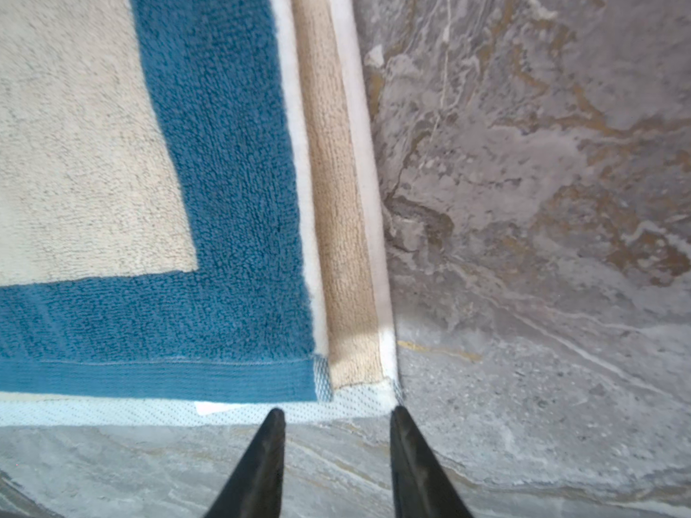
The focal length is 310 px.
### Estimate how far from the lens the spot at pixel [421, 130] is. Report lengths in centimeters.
10.1

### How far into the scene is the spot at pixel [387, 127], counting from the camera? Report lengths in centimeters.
10.2

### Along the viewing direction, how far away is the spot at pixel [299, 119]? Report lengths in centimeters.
9.9

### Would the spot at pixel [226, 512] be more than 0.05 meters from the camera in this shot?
Yes.

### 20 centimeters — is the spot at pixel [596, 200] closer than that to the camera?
Yes.

